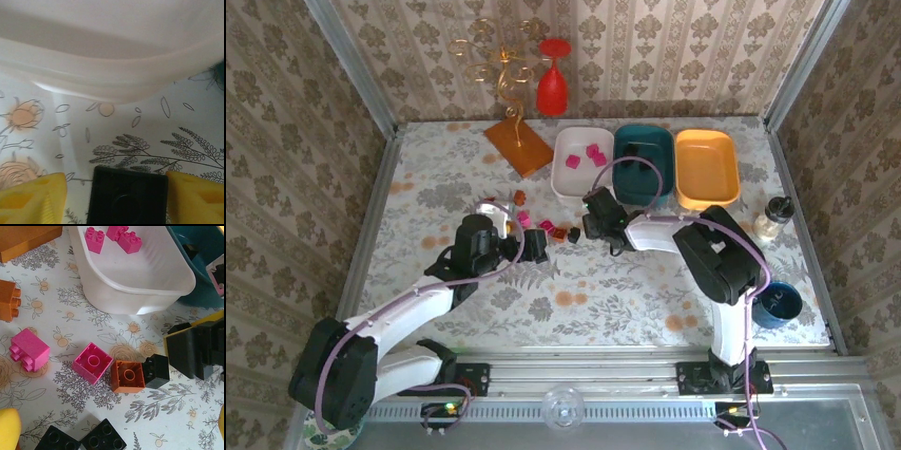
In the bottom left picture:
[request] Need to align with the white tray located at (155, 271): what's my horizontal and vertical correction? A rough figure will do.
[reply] right by 7 centimeters, up by 3 centimeters
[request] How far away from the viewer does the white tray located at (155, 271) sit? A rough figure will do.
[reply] 36 centimeters
